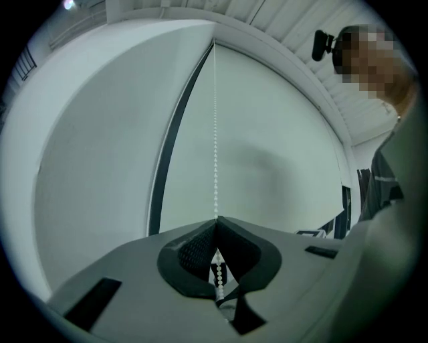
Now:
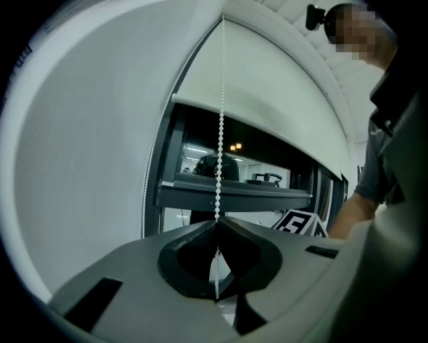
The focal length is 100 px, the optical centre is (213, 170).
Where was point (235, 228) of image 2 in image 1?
on the gripper
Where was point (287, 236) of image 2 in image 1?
on the gripper
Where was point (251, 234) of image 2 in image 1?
on the gripper
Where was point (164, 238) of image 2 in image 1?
on the gripper
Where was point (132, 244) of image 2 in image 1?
on the gripper
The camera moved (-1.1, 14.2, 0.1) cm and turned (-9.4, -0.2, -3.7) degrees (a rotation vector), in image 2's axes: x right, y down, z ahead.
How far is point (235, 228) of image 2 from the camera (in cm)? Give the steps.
In image 1: it moves with the camera, so can't triangulate
Depth by eye ≈ 7.8 cm
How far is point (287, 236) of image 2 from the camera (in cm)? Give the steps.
In image 1: it moves with the camera, so can't triangulate
Depth by eye ≈ 5.5 cm
